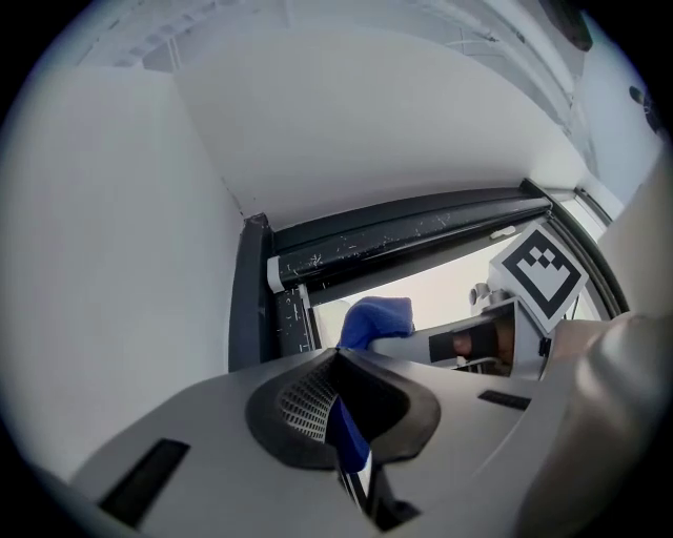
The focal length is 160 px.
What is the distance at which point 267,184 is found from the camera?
22.8cm

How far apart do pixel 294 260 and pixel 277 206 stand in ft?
0.439

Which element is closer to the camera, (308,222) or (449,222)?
(449,222)

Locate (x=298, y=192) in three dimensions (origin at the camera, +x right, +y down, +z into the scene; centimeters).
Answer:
(-6.7, -13.3, 25.6)

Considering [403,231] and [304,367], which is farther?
[403,231]

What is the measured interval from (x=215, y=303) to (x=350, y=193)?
0.909 feet

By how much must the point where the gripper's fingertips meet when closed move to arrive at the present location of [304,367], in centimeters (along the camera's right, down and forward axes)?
(-2.5, -0.1, -3.4)

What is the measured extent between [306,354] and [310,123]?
0.270m

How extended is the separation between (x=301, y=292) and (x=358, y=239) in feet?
0.334

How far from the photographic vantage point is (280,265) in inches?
7.69

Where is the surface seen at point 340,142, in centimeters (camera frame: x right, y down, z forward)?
(0.6, -19.4, 20.4)

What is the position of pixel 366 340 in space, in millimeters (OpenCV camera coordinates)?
(25, 59, 123)

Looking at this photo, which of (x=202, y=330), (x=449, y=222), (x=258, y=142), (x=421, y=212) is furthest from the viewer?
(x=421, y=212)

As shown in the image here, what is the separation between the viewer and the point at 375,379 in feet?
0.223

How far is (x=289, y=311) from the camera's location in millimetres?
180

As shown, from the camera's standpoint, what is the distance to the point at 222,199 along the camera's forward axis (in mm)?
194

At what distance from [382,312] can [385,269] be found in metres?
0.095

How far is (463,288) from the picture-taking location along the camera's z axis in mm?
262

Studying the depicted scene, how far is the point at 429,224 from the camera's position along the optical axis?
21.2 cm

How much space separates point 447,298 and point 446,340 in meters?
0.196

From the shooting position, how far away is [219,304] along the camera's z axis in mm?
147

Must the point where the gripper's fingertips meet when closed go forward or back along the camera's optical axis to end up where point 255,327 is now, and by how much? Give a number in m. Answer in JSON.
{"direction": "forward", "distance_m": 0.032}

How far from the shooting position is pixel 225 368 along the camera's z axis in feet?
0.393

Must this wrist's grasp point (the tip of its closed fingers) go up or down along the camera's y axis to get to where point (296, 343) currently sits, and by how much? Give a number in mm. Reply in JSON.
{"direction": "down", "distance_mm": 26}

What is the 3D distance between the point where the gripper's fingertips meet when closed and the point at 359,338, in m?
0.018

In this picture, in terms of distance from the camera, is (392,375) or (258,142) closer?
(392,375)

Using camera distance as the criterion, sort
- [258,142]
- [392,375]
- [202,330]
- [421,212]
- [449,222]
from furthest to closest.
1. [421,212]
2. [449,222]
3. [258,142]
4. [202,330]
5. [392,375]
